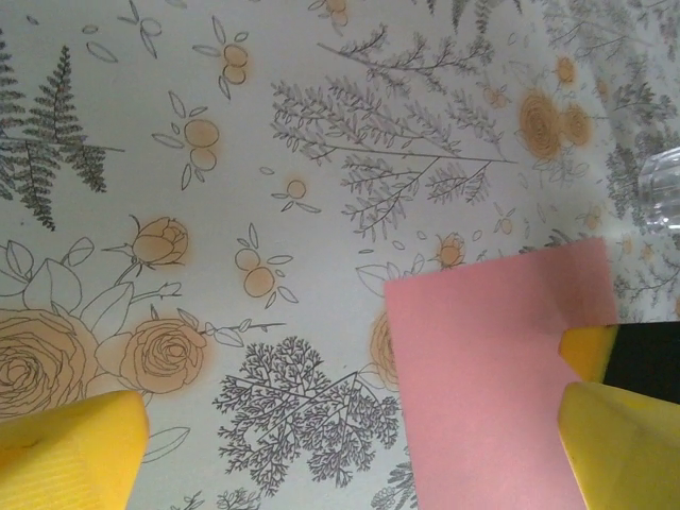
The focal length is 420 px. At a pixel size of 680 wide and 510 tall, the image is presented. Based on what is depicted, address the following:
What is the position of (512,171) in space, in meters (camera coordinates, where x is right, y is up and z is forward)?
(0.102, 0.051, 0.248)

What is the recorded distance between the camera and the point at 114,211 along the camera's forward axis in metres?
0.141

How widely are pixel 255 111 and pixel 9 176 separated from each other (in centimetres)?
8.7

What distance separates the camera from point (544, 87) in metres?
0.272

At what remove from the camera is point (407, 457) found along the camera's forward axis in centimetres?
19.3

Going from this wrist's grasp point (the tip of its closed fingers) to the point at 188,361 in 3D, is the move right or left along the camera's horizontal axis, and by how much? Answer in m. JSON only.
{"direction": "left", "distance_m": 0.058}

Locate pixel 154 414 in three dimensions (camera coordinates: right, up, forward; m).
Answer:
(-0.066, -0.055, 0.142)

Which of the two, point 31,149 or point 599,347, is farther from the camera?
point 599,347

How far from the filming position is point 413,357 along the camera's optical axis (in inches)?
7.86

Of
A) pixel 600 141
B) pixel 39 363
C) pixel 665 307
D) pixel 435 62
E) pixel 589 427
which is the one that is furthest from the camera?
pixel 665 307

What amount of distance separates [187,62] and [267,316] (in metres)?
0.103

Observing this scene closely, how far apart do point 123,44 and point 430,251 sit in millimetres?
157

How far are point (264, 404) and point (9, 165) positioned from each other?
4.66 inches

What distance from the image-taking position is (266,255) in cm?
16.7

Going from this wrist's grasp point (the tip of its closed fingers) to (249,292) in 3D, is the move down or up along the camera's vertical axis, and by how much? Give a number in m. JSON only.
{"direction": "up", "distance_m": 0.020}

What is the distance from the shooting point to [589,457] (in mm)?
83

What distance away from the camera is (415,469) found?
19.5 cm

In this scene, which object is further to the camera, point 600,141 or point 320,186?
point 600,141

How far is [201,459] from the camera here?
149mm

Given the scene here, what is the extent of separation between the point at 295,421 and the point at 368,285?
0.066 m

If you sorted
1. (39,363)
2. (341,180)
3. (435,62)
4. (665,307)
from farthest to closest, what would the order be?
(665,307) → (435,62) → (341,180) → (39,363)

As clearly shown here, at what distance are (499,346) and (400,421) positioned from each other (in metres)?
0.077

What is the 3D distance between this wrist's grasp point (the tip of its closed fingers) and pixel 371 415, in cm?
9.9

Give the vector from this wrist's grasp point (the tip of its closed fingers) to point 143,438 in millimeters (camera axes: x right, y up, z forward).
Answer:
(-48, -8, 1)

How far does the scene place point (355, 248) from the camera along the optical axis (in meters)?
0.188

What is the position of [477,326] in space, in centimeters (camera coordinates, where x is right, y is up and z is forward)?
(7.2, -3.8, 22.3)

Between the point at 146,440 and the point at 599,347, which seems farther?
the point at 599,347
